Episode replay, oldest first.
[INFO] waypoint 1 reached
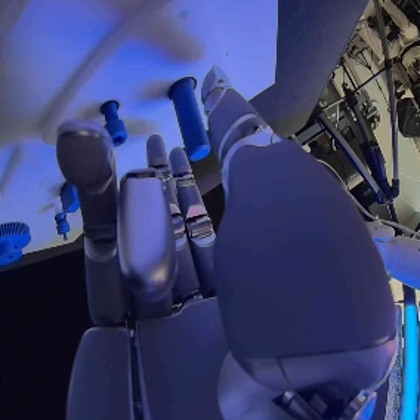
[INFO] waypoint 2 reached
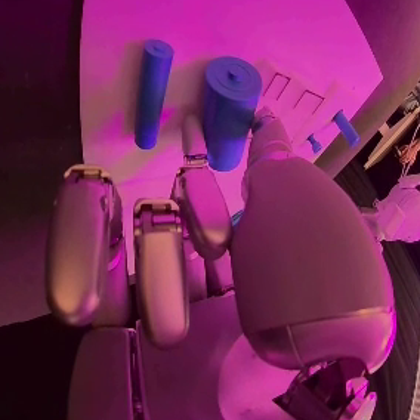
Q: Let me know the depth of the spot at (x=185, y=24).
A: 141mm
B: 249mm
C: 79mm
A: C: 79mm
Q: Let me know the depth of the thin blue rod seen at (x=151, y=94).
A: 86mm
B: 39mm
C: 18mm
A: A: 86mm
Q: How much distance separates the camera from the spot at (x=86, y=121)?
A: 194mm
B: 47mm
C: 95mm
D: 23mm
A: C: 95mm
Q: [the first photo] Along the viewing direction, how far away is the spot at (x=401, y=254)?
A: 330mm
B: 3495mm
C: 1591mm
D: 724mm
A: A: 330mm
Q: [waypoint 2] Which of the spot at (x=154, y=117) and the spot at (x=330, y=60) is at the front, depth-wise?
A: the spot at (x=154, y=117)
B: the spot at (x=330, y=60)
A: A: the spot at (x=154, y=117)
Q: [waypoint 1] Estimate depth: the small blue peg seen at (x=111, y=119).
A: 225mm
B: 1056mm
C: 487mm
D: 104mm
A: D: 104mm
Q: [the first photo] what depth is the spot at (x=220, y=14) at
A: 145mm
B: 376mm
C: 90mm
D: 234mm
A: C: 90mm
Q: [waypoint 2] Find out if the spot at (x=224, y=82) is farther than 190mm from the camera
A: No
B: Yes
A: A: No
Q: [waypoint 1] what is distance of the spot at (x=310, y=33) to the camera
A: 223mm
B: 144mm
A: B: 144mm
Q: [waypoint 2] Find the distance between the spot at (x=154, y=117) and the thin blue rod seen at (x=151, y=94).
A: 12mm
